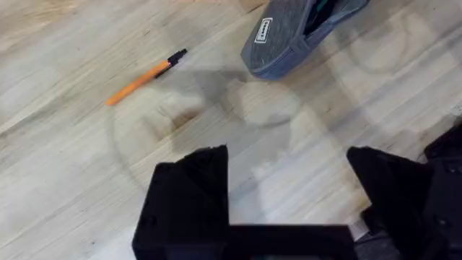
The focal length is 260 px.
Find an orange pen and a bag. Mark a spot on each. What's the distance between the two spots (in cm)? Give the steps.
Orange pen: pixel (164, 66), depth ~ 40.3 cm
Bag: pixel (297, 22), depth ~ 34.3 cm
Difference in the image plane ~ 19.4 cm
Depth difference = 40.3 - 34.3 = 6.0 cm
Distance = sqrt(difference in the image plane**2 + depth difference**2) = sqrt(19.4**2 + 6.0**2) = 20.3 cm
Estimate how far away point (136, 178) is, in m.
0.420
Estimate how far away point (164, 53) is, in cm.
40.9
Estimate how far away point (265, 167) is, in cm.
45.2
